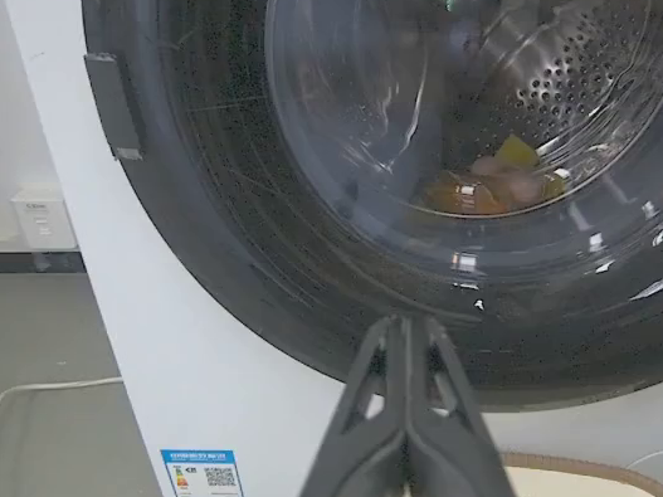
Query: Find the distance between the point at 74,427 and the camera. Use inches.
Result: The z-distance from the camera to the point at 74,427 is 32.6 inches.
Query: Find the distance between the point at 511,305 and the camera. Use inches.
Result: The z-distance from the camera to the point at 511,305 is 17.0 inches.
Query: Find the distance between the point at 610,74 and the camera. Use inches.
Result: The z-distance from the camera to the point at 610,74 is 15.8 inches.
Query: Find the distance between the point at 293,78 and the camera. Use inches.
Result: The z-distance from the camera to the point at 293,78 is 16.5 inches.
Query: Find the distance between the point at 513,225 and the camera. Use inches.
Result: The z-distance from the camera to the point at 513,225 is 18.0 inches.
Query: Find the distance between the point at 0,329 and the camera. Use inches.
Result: The z-distance from the camera to the point at 0,329 is 41.4 inches.
